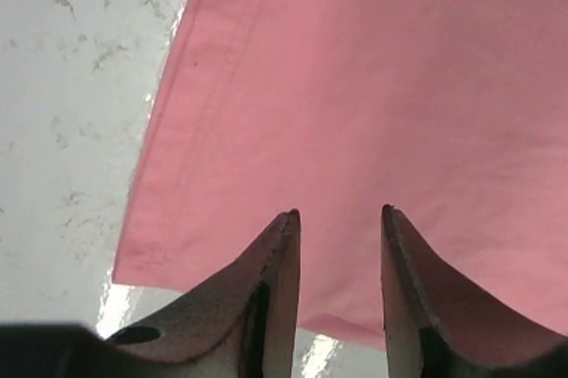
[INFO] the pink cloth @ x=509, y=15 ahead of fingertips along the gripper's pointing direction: 12 cm
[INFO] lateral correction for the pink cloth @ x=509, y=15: Right by 7 cm
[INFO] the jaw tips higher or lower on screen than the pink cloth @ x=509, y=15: Lower
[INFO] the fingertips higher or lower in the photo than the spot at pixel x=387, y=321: Higher
